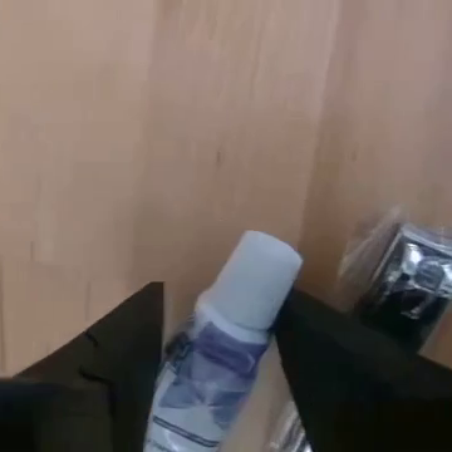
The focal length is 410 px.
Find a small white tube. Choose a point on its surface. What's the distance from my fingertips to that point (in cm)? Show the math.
Where the fingertips would meet: pixel (229, 297), depth ≈ 10.9 cm
Small white tube: pixel (224, 333), depth ≈ 8.7 cm
Ahead = object depth - fingertip depth = 8.7 - 10.9 = -2.2 cm
Right of the fingertips ≈ -0.3 cm
Down from the fingertips ≈ 0.4 cm
Distance = sqrt(ahead^2 + right^2 + down^2) = sqrt((-2.2)^2 + (-0.3)^2 + 0.4^2) = 2.3 cm
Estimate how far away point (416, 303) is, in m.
0.092
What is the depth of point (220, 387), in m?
0.089
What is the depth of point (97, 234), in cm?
11.3
